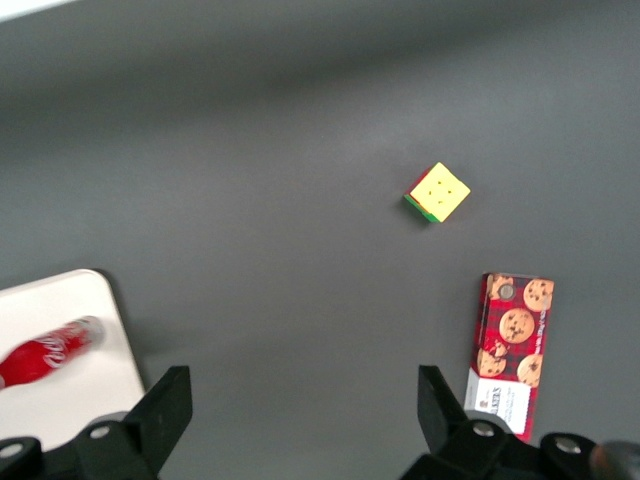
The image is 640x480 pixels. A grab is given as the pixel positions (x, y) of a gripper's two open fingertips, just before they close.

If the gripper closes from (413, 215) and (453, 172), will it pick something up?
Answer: Yes

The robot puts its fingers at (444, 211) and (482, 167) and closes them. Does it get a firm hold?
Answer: No

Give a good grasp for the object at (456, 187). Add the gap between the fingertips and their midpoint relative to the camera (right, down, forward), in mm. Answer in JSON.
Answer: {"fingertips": [[413, 174], [453, 213]], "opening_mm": 77, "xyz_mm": [149, -64, 529]}

